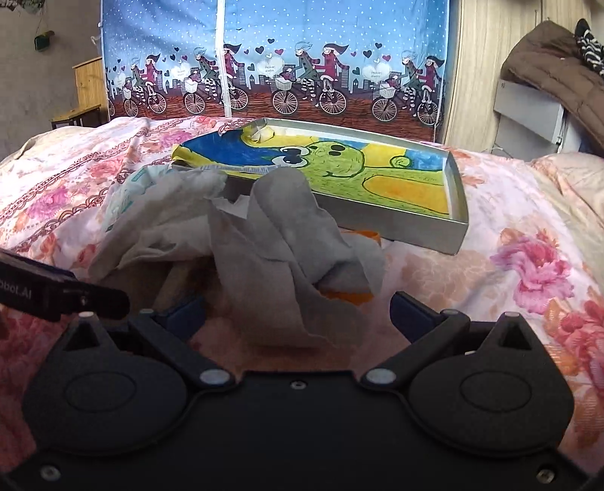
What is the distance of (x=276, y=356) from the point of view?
0.154m

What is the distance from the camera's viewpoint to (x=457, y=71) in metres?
0.794

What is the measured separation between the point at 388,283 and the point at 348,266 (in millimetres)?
91

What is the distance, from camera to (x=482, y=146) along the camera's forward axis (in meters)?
0.912

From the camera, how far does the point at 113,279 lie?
15.5 cm

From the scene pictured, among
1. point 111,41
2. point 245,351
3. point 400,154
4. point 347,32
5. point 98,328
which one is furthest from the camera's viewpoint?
point 111,41

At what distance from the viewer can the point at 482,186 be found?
1.195ft

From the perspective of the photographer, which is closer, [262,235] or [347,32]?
[262,235]

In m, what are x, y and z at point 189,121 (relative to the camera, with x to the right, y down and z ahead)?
(-0.273, -0.284, 0.627)

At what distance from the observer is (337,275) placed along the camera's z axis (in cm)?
14.1

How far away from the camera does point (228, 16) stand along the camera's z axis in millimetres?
785

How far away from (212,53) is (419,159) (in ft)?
2.949

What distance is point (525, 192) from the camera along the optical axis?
35.9cm

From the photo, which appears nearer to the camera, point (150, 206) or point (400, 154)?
point (150, 206)

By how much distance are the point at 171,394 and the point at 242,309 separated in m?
0.084

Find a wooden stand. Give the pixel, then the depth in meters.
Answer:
(85, 94), 1.310 meters

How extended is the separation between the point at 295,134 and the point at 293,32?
0.597 metres

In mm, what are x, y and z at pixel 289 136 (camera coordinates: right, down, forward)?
(-17, -187, 511)

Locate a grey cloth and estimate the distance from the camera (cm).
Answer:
(279, 249), 13.5 cm
